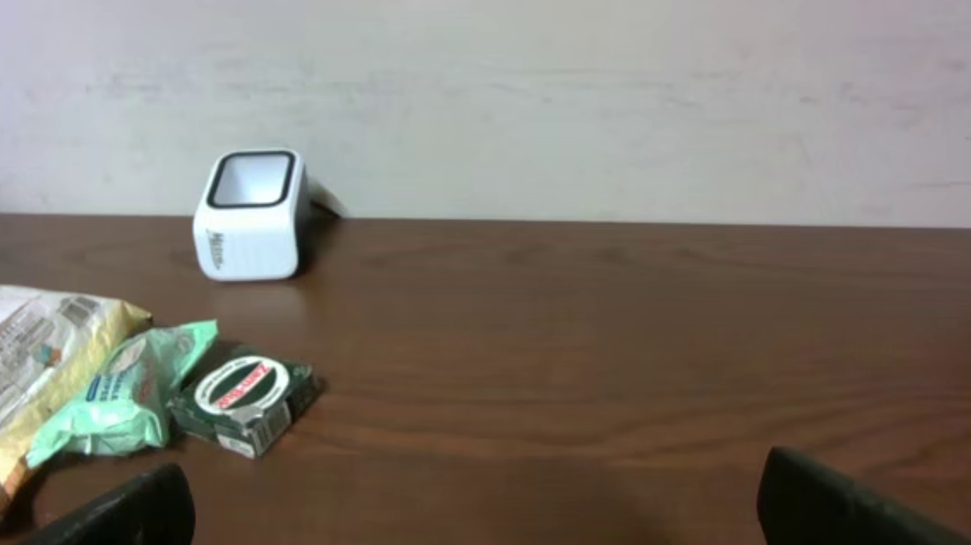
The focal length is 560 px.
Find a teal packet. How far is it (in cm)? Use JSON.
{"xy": [110, 422], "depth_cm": 30.4}
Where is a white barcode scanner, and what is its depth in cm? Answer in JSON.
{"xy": [254, 206], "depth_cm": 47.9}
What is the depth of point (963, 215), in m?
0.560
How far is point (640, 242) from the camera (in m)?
0.549
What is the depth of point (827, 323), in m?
0.424
